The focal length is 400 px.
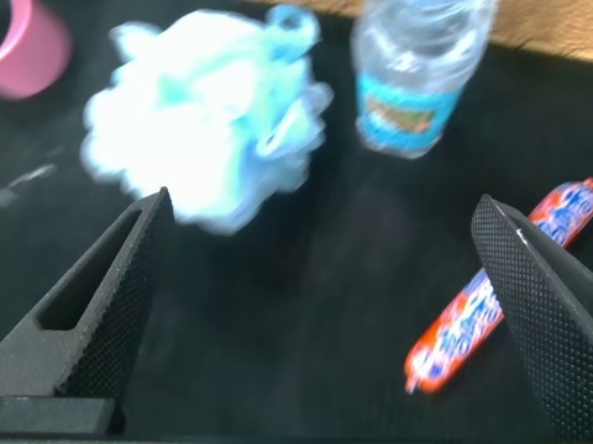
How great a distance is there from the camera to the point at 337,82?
312mm

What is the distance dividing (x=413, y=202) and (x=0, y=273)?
13.70 inches

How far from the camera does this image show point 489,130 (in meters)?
0.288

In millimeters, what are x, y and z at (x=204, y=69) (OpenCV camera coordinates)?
(-53, -87, 229)

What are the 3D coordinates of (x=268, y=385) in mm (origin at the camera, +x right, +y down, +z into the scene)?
(-20, 118, 287)

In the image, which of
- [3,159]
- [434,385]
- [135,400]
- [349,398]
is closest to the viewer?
[434,385]

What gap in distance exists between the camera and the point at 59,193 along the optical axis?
0.342 m

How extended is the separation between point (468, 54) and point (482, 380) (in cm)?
20.4

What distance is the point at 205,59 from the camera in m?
0.228

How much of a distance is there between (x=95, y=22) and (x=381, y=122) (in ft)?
0.950

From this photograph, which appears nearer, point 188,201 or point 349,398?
point 188,201

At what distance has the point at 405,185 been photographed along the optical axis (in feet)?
0.957

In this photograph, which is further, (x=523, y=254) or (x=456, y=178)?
(x=456, y=178)

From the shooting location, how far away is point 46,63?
34.6 cm

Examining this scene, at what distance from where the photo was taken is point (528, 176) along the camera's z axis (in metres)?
0.279

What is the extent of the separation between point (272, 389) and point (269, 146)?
172 mm

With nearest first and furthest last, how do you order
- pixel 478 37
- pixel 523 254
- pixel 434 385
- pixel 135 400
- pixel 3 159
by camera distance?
pixel 523 254, pixel 478 37, pixel 434 385, pixel 135 400, pixel 3 159

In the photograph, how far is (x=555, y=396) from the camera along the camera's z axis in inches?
3.25

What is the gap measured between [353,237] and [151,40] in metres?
0.182

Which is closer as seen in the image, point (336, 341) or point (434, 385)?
point (434, 385)

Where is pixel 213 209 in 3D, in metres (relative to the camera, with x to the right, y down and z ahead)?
(-0.048, -0.007, 0.230)

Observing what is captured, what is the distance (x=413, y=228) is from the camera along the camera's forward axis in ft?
0.940

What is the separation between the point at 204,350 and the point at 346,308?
11.1cm
